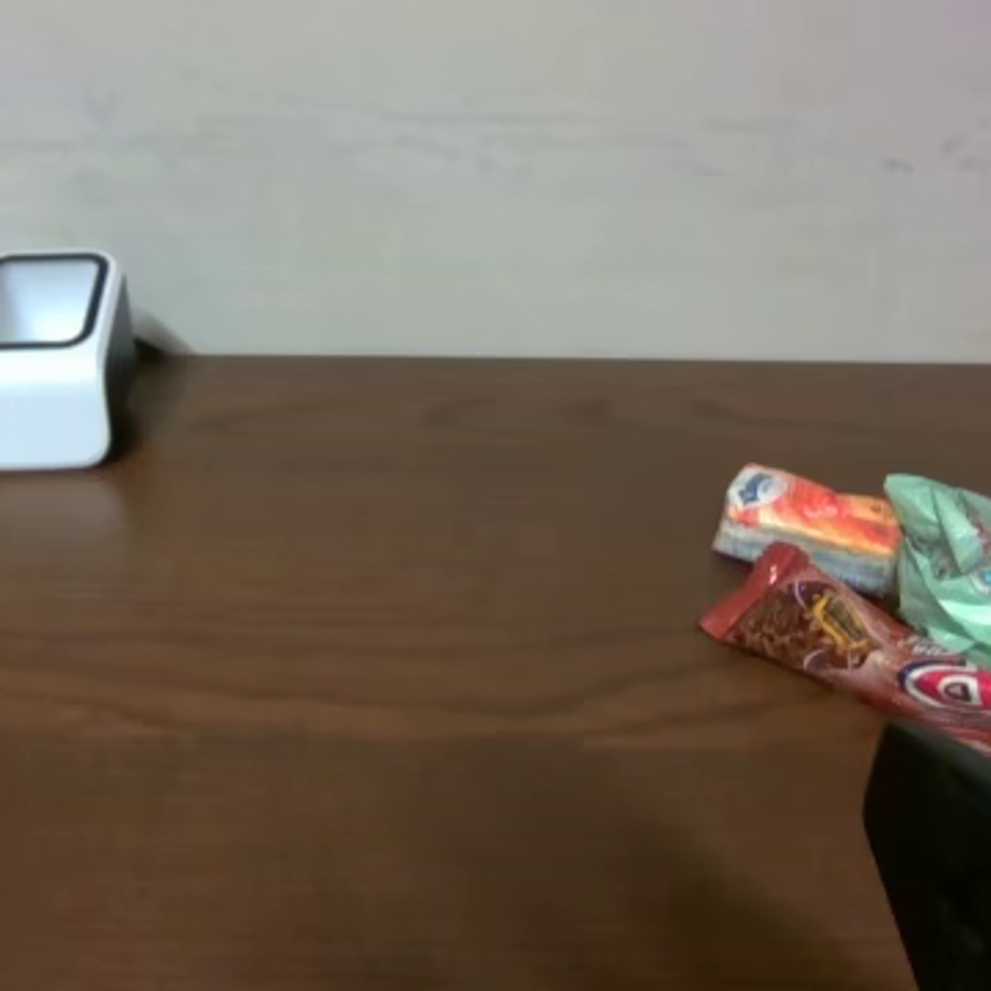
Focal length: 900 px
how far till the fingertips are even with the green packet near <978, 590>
220 millimeters
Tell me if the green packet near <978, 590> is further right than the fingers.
Yep
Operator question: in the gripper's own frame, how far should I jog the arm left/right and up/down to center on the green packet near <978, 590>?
Right 218 millimeters and down 102 millimeters
